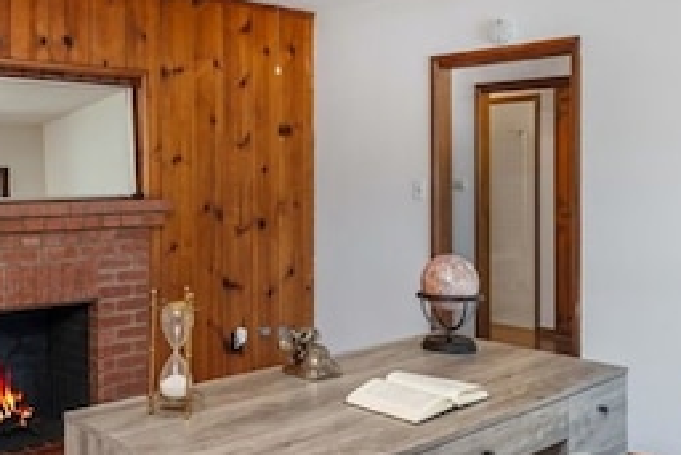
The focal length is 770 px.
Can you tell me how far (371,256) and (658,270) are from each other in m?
1.71

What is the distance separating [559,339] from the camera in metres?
6.40

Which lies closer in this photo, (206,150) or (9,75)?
(9,75)

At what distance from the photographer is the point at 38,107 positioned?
372 cm

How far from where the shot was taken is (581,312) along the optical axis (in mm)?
3968

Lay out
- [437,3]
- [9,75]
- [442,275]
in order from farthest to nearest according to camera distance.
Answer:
[437,3], [9,75], [442,275]

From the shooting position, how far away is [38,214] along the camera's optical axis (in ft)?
11.8

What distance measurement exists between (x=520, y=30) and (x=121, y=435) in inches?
124

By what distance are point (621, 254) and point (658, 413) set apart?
734 millimetres

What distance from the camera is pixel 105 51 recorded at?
13.0 feet

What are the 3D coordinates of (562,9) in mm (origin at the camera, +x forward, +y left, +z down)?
(3931, -1085, -1099)

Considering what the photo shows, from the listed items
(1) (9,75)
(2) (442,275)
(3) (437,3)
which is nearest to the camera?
(2) (442,275)

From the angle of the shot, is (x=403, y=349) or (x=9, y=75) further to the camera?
(x=9, y=75)

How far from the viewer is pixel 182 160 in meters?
4.37

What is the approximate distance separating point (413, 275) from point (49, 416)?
2.21 metres

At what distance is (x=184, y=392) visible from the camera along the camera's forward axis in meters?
1.87

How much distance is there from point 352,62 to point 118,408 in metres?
3.37

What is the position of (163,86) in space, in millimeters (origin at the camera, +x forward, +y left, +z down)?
(4243, 1018, -806)

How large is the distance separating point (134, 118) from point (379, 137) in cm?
152

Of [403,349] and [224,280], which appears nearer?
[403,349]

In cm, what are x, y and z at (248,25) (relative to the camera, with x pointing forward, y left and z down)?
(472, 59, -127)

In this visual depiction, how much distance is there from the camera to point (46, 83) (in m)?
3.75

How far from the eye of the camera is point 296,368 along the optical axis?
7.39 feet
